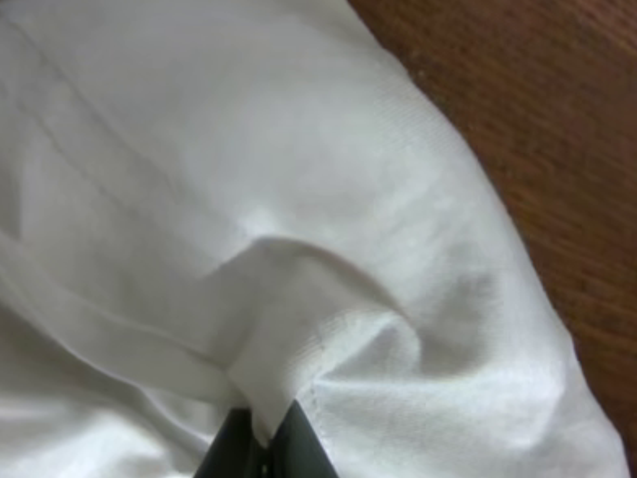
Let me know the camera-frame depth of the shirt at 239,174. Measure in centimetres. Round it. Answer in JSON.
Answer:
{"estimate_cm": 10}
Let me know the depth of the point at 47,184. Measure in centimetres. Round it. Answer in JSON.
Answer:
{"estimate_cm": 9}
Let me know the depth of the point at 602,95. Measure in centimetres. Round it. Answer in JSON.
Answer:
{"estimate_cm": 14}
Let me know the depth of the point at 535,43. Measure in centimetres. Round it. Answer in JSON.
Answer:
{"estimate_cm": 13}
